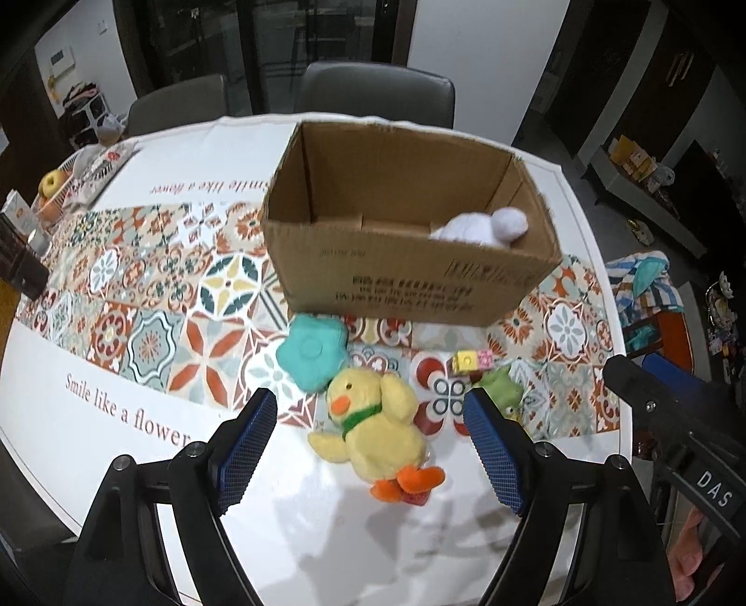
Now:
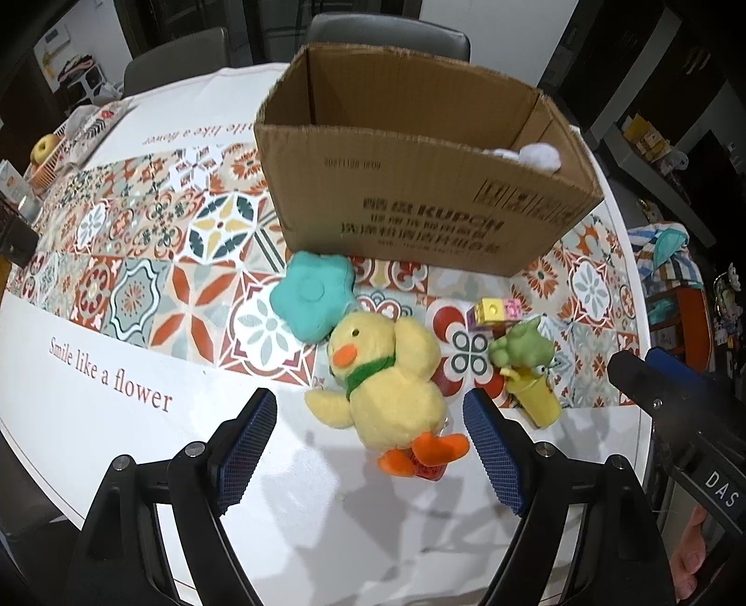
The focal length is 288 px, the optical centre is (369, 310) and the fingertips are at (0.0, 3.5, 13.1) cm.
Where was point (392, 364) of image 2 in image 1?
[379, 411]
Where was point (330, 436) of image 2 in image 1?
[330, 469]
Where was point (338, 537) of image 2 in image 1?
[339, 553]
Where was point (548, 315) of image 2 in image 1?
[523, 358]
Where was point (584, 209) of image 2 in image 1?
[545, 271]
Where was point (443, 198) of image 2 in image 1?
[418, 275]
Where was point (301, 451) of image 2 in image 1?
[305, 482]
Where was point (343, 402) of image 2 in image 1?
[340, 441]
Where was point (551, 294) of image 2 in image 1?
[526, 339]
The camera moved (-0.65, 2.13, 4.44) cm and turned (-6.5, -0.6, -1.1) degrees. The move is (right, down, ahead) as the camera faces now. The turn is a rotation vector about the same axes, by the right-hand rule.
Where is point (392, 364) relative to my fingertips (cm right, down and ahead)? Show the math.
In image 1: (379, 411)
Lens distortion: small
With the camera's turn undone = (379, 411) rotated by (6.5, 0.6, 1.1) degrees = (380, 376)
Parallax in x = 380 − 392 = -12 px
Pixels from centre = 380 − 369 = 11 px
Depth = (focal length × move right − pixels from centre × move ahead) / parallax = (288 × (-0.65) − 11 × 4.44) / (-12) = (-187.2 − 48.84) / (-12) = -236.04 / (-12) = 19.7 cm
Right of the camera = (x − centre x) × depth / focal length = (392 − 369) × 19.7 / 288 = 1.6 cm
Down from the camera = (y − centre y) × depth / focal length = (364 − 310) × 19.7 / 288 = 3.7 cm
Offset = (right, down, depth) − fingertips = (1.6, 3.7, 19.7) − (0.0, 3.5, 13.1) = (1.6, 0.2, 6.6) cm
Between the fingers? no
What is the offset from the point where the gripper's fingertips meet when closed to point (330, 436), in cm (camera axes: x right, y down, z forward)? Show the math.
In image 1: (330, 469)
Lens distortion: too large to triangulate
Depth ≈ 22.8 cm
Right of the camera ≈ -3.3 cm
Down from the camera ≈ 10.8 cm
Offset = (right, down, depth) − fingertips = (-3.3, 10.8, 22.8) − (0.0, 3.5, 13.1) = (-3.3, 7.3, 9.7) cm
Between the fingers? no
